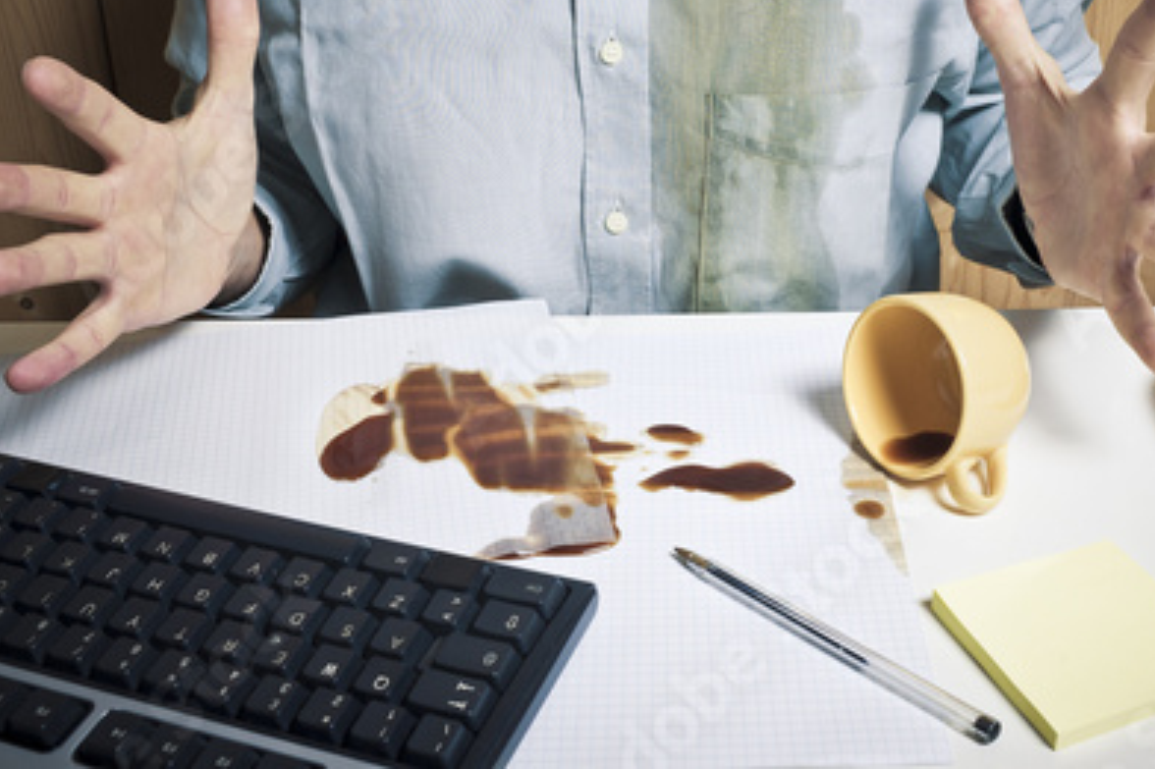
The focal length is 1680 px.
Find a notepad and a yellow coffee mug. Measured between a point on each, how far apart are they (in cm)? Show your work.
Notepad: pixel (1085, 640), depth ≈ 53.5 cm
Yellow coffee mug: pixel (938, 390), depth ≈ 63.7 cm
Difference in the image plane ≈ 7.9 cm
Depth difference = 63.7 − 53.5 = 10.2 cm
Straight-line distance = √(difference in the image plane² + depth difference²) = √(7.9² + 10.2²) = 12.9 cm
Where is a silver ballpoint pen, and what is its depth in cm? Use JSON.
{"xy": [850, 652], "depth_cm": 53.2}
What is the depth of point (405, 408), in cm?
65.0
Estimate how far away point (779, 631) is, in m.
0.54
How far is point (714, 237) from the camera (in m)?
0.83
